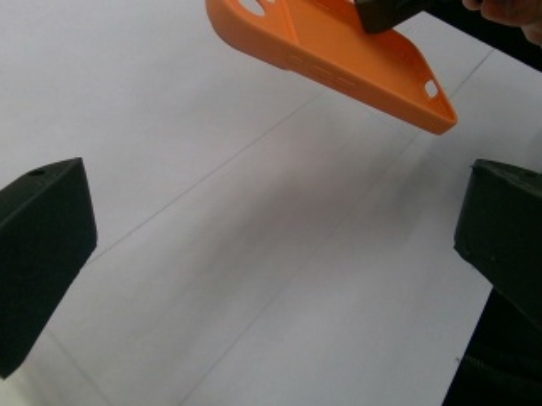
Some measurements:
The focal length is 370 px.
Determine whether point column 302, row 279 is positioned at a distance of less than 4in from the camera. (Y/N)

N

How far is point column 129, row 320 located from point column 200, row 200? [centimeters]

9.0cm

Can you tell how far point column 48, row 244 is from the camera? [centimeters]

6.8cm

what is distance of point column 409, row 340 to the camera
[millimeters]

228mm

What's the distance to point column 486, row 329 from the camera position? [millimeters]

256mm

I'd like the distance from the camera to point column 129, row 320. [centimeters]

19.4cm

